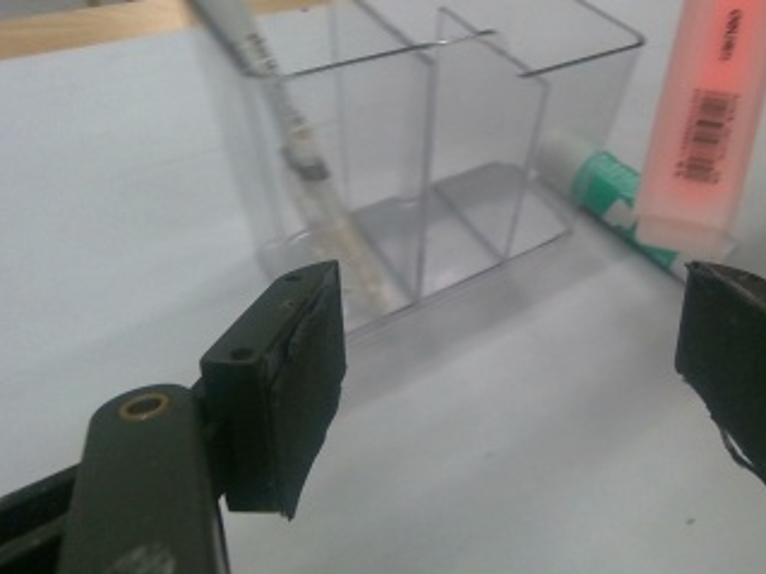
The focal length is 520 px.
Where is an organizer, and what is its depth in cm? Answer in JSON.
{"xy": [435, 87], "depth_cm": 13.1}
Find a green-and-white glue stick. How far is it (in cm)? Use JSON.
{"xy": [584, 174], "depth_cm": 20.3}
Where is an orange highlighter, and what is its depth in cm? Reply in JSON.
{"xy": [728, 30], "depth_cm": 12.6}
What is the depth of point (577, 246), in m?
0.230
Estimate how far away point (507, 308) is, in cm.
20.4
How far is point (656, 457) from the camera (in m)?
0.169
